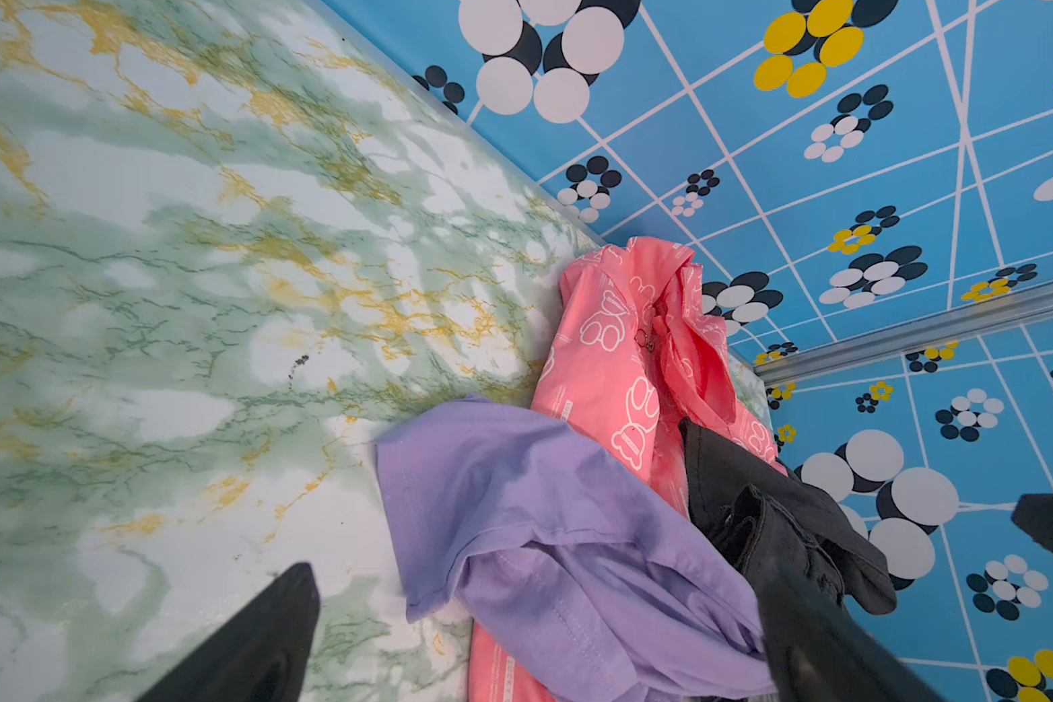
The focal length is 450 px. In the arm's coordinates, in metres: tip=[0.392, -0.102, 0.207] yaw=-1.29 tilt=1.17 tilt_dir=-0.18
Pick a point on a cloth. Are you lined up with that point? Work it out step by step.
Cloth: pixel (591, 580)
Spot straight below the gripper: (234, 595)
Error right in the picture ≈ 0.188 m
Error up in the picture ≈ 0.006 m
Picture right, in the arm's axes = (cos(yaw), sin(yaw)) = (cos(-1.29), sin(-1.29)) = (0.277, -0.961)
Picture up, in the arm's axes = (-sin(yaw), cos(yaw)) = (0.961, 0.277)
Move = error right · picture right + error up · picture up = 0.188 · (0.277, -0.961) + 0.006 · (0.961, 0.277) = (0.058, -0.179) m
New position = tip + move = (0.392, -0.102) + (0.058, -0.179) = (0.450, -0.281) m
Distance to move = √(0.058² + (-0.179)²) = 0.188 m
Lined up (within 0.02 m)? 0.188 ≥ 0.02, so no
